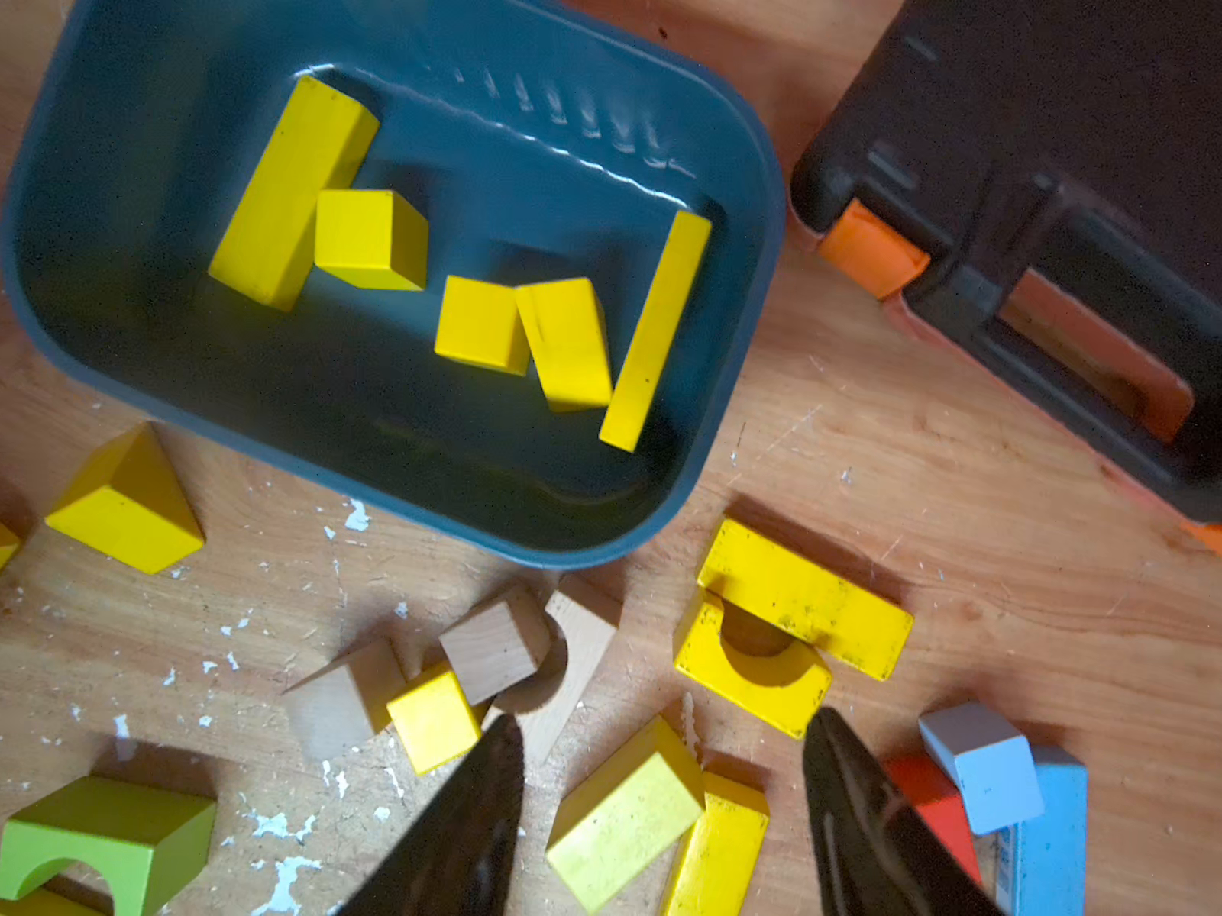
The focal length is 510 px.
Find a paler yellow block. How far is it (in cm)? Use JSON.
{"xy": [834, 615], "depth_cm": 21.8}
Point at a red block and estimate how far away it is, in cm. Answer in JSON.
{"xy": [916, 774], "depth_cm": 21.9}
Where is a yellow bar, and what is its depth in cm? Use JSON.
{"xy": [681, 256], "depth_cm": 20.0}
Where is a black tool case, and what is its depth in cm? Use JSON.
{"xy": [1170, 157], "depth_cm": 17.5}
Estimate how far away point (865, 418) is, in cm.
23.4
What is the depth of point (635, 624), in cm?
23.3
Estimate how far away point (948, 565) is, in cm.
23.2
